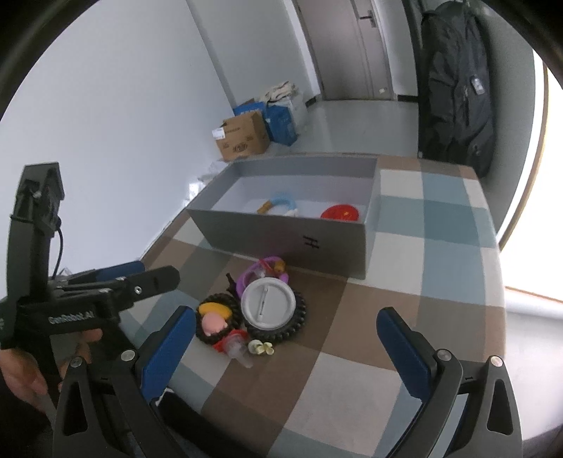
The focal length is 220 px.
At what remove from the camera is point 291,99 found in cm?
126.2

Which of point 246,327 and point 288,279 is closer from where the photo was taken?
point 246,327

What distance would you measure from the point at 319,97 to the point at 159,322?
2685 millimetres

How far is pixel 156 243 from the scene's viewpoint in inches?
11.73

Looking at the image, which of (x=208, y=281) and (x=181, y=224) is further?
(x=181, y=224)

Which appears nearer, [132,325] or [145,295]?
[145,295]

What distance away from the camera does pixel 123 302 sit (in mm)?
99

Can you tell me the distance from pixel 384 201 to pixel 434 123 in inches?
12.21

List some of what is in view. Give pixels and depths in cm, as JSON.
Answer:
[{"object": "white round badge", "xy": [267, 302], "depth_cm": 16.0}, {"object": "grey box", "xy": [281, 235], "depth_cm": 17.3}, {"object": "checked tablecloth", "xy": [352, 380], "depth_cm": 12.1}]

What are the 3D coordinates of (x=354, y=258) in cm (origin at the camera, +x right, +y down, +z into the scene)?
(5.0, 0.9, 15.6)

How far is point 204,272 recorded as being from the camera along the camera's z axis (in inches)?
9.03

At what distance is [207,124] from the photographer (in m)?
1.072

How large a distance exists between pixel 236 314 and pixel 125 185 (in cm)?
99.0

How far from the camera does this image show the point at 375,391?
11.1cm

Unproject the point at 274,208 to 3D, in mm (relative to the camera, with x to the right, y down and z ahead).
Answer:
(-16, -45, 267)

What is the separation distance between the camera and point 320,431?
0.102 m

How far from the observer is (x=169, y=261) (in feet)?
0.851

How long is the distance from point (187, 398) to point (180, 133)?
3.905ft
